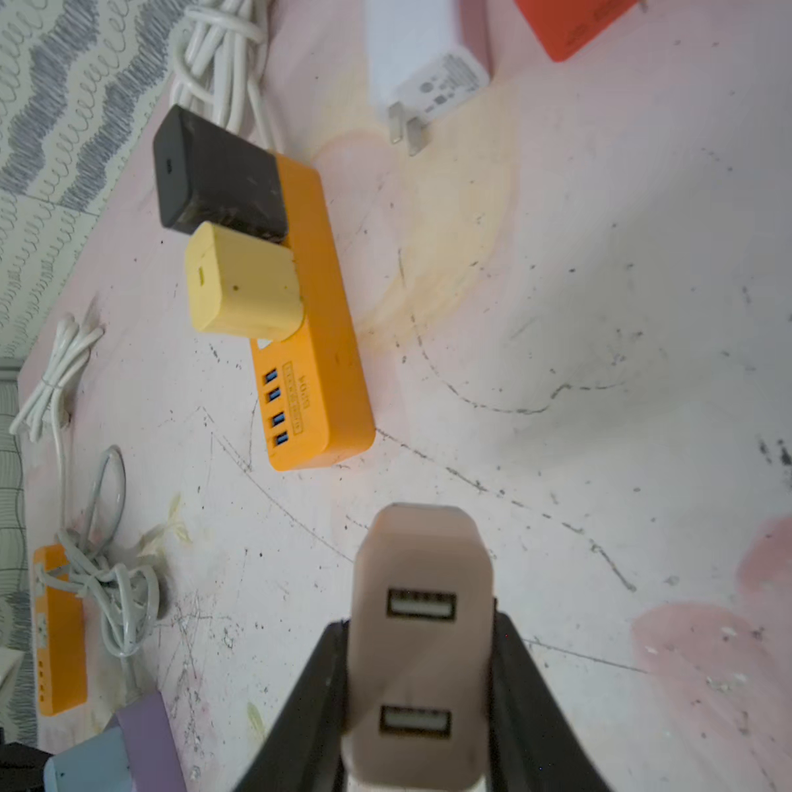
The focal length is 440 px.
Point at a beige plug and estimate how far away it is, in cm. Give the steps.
Position in the image: (422, 608)
Endpoints: (347, 642), (490, 650)
Apparent size = √((490 - 347)² + (650 - 642)²) = 143 px
Actual size ≈ 2.6 cm
Distance = focal length · actual size / apparent size = 440 · 2.6 / 143 = 8.0 cm
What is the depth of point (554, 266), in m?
0.172
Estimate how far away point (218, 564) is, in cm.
32.2
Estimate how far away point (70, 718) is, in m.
0.522
